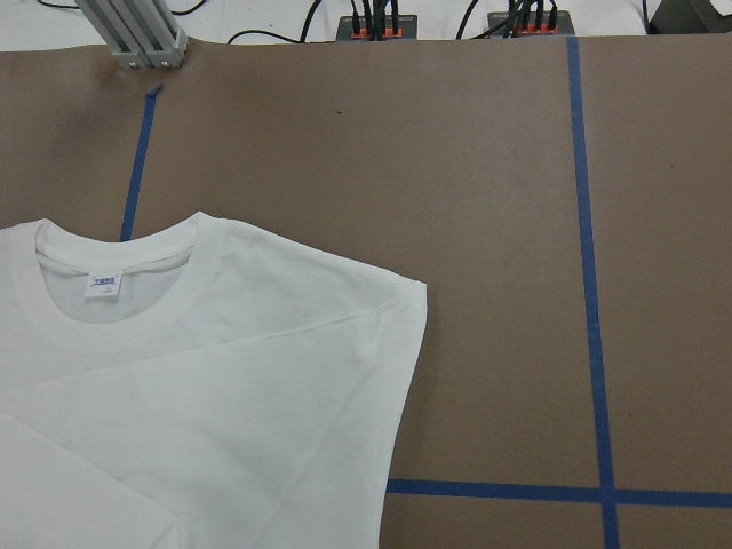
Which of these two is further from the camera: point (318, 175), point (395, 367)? Point (318, 175).
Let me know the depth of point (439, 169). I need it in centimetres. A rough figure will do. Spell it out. Forty-seven centimetres.
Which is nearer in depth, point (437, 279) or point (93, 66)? Point (437, 279).
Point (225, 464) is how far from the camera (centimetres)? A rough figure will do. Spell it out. Forty centimetres.
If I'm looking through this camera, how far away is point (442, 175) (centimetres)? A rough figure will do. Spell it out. Forty-seven centimetres.
